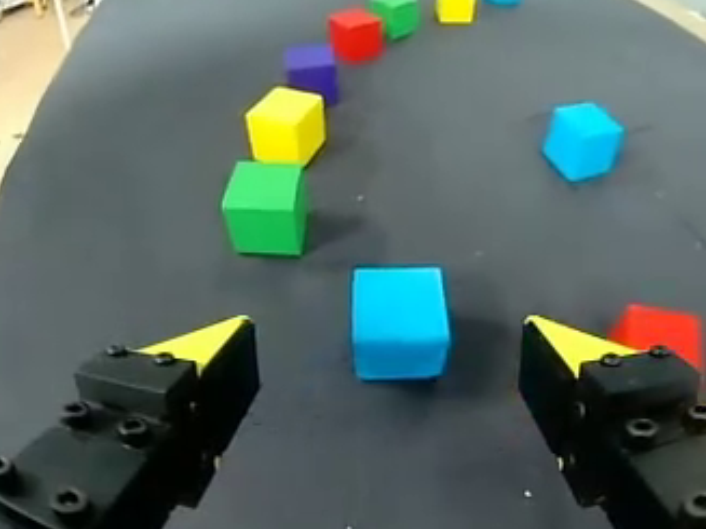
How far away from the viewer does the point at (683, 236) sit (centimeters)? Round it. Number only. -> 19
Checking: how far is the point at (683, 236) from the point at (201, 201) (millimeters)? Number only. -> 249
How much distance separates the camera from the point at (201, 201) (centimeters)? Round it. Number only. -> 22
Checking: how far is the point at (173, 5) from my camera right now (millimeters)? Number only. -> 419
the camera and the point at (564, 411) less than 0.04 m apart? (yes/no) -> no
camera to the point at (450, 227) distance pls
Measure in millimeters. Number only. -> 207
